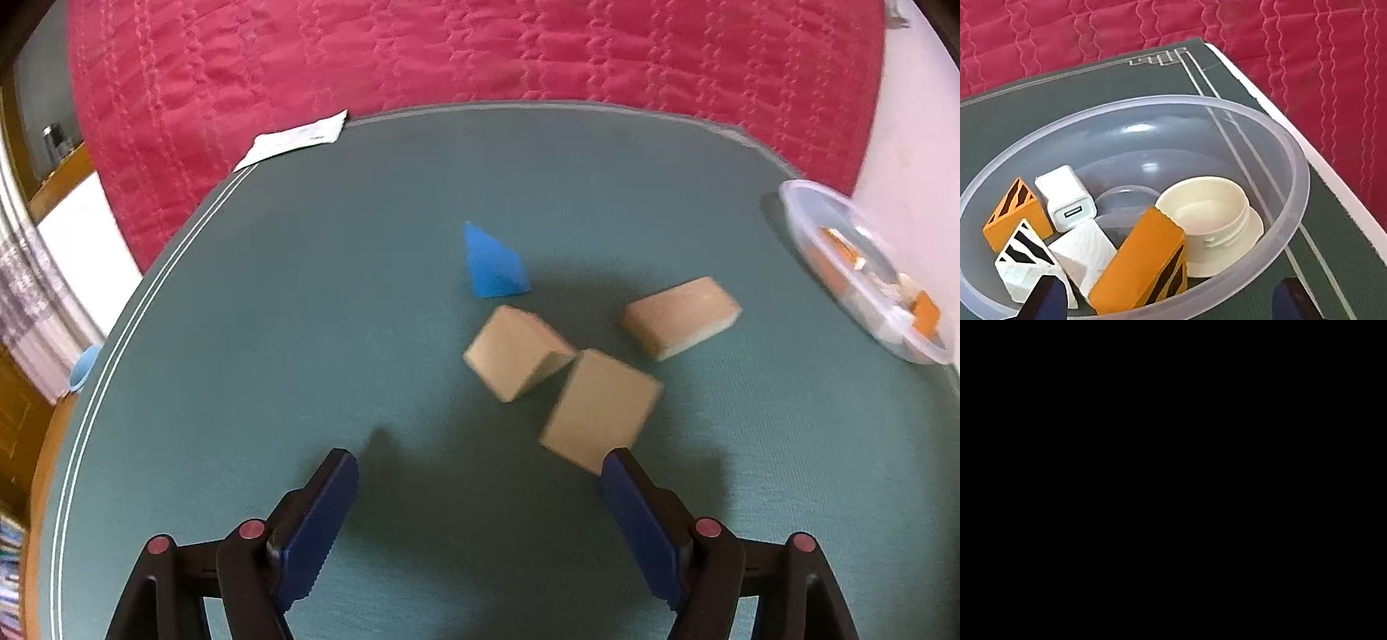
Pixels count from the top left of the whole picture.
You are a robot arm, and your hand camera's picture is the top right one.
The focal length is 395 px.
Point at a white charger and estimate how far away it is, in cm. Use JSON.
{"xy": [1068, 197], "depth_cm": 24.2}
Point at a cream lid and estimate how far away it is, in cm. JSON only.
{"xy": [1211, 223], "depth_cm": 20.3}
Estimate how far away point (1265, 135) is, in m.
0.26
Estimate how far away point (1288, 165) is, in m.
0.22
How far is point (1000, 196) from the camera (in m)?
0.27
